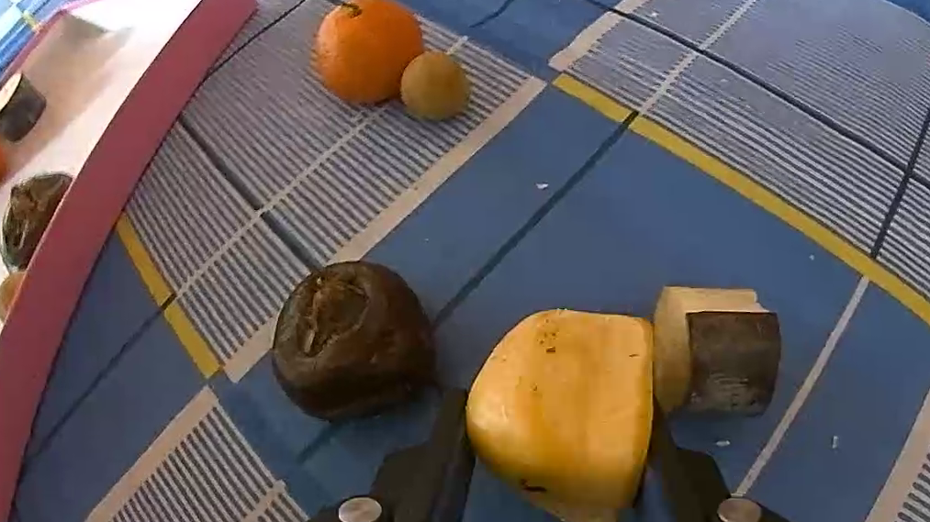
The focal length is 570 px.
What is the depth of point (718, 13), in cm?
22.0
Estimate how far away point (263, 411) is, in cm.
14.7
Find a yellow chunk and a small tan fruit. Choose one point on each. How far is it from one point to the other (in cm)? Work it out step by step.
Yellow chunk: pixel (564, 416), depth ≈ 10.0 cm
Small tan fruit: pixel (434, 83), depth ≈ 18.4 cm
Difference in the image plane ≈ 9.7 cm
Depth difference = 18.4 − 10.0 = 8.4 cm
Total distance = √(difference in the image plane² + depth difference²) = √(9.7² + 8.4²) = 12.8 cm
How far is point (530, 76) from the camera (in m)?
0.21
